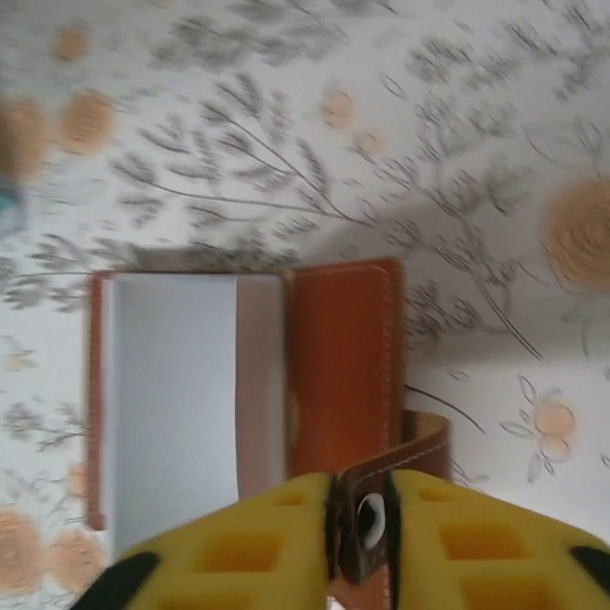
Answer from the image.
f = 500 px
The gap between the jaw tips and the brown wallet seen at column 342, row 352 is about 6.2 centimeters.
